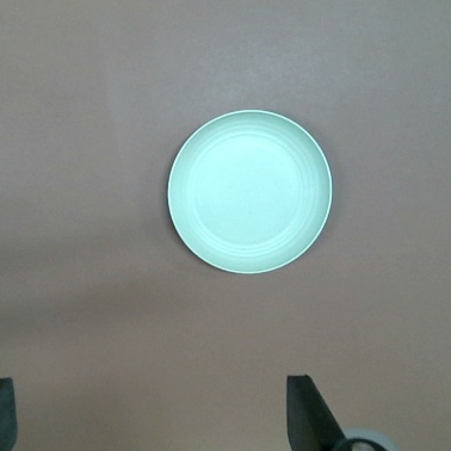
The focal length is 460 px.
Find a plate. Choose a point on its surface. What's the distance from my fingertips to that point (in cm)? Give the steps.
Where the fingertips would meet: at (151, 384), depth: about 16.4 cm
Plate: at (248, 179), depth: about 64.7 cm
Ahead = object depth - fingertip depth = 64.7 - 16.4 = 48.3 cm
Right of the fingertips: about 10.5 cm
Down from the fingertips: about -11.2 cm
Distance = sqrt(ahead^2 + right^2 + down^2) = sqrt(48.3^2 + 10.5^2 + (-11.2)^2) = 50.7 cm
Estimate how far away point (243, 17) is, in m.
0.619
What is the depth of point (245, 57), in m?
0.628
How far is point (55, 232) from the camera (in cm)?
66.7
